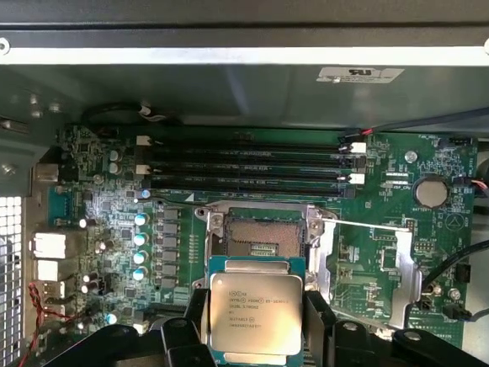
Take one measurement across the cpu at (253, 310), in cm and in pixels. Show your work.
True size ≈ 4.4 cm
Edges: (251, 364), (255, 259)
Apparent size = √((255 − 251)² + (364 − 259)²) = 105 px
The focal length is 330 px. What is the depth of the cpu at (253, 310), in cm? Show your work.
Depth = focal length × true size / apparent size = 330 × 4.4 / 105 = 13.8 cm
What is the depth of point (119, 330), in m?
0.10
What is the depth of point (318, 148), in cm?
23.5
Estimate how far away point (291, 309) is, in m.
0.14
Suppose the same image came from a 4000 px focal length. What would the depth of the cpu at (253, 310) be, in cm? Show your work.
Depth = focal length × true size / apparent size = 4000 × 4.4 / 105 = 167.6 cm
